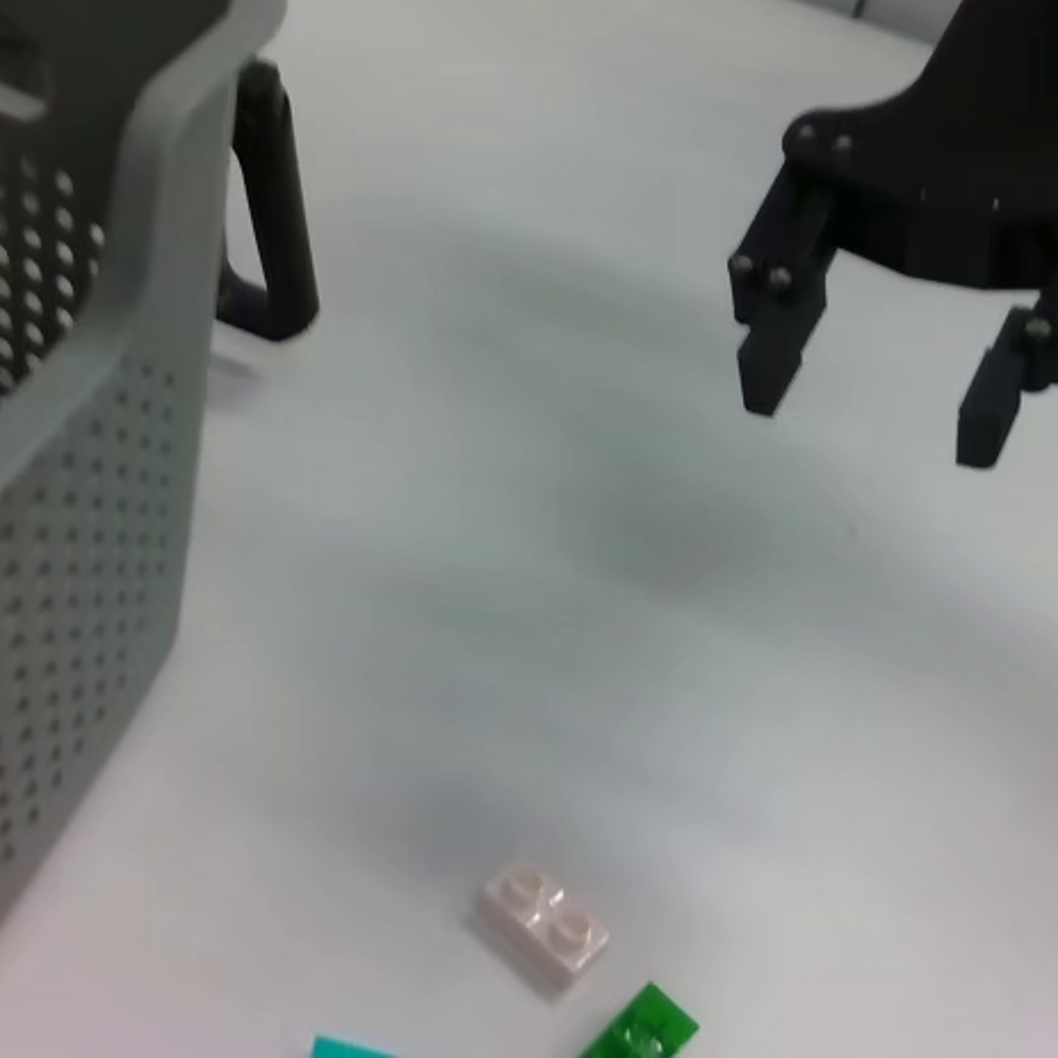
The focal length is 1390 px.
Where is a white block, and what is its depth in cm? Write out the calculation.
Pixel: (552, 931)
Edges: (498, 877), (586, 966)
Apparent size = √((586 − 498)² + (966 − 877)²) = 125 px
Physical size ≈ 3.1 cm
Distance = focal length × physical size ÷ apparent size = 1390 × 3.1 ÷ 125 = 34.5 cm
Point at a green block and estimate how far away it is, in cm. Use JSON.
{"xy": [653, 1022], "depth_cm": 33.2}
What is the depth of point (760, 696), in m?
0.422
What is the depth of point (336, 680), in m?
0.396
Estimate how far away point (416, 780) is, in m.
0.378
